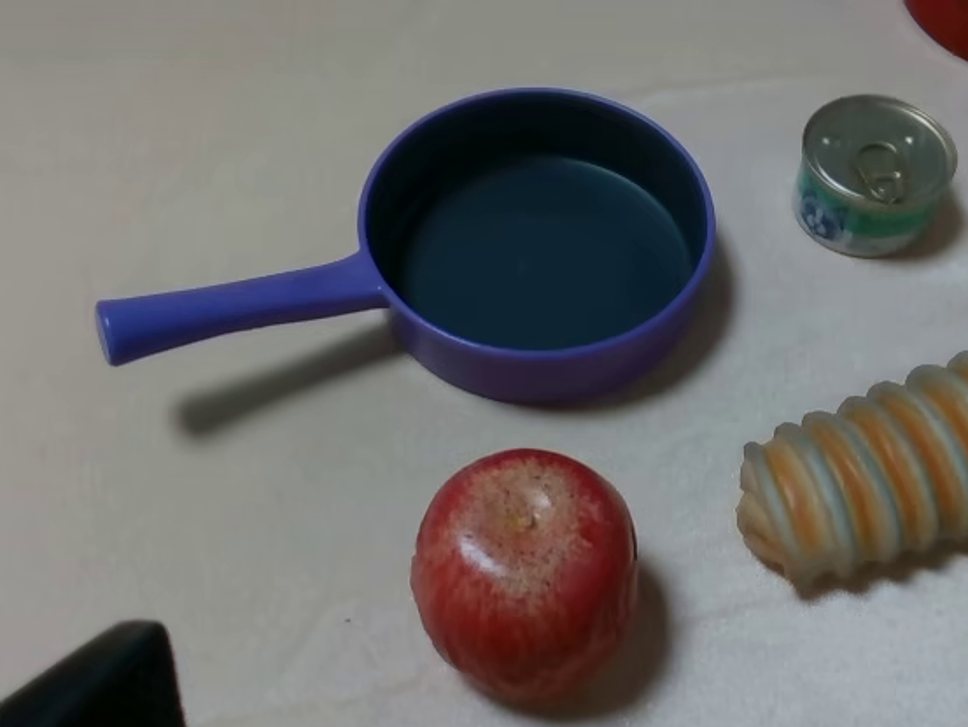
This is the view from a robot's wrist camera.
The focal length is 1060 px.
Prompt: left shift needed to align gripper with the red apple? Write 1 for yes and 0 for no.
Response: 1

